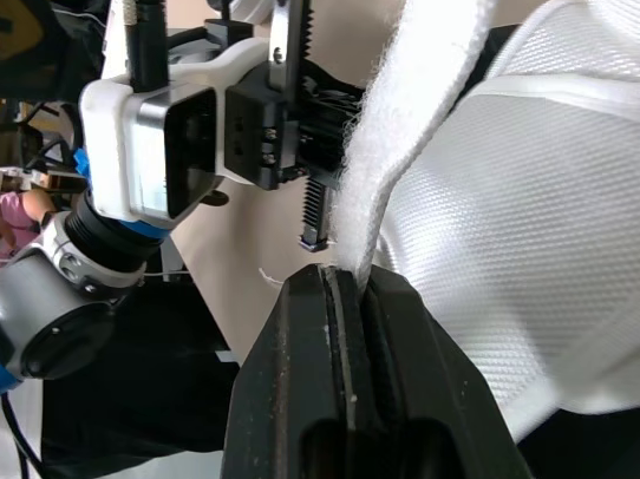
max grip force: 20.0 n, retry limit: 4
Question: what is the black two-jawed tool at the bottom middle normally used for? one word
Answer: gripping

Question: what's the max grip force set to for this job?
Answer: the max grip force is set to 20.0 n.

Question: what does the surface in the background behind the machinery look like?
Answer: it's a plain, flat beige surface.

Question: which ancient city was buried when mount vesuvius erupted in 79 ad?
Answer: pompeii was buried by the eruption, along with nearby herculaneum.

Question: Pick the farther one: the surface at (220,216) or the surface at (612,53). Answer in a sentence.
Answer: The surface at (220,216) is the more distant one.

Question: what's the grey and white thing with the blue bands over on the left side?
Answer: it's part of another robot arm.

